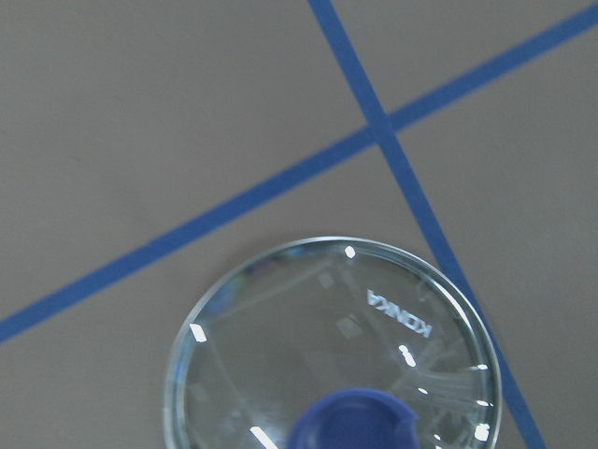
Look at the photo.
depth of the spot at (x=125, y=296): 8.5 inches
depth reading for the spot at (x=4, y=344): 8.5 inches
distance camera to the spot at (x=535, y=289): 9.1 inches
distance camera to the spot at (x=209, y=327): 8.7 inches
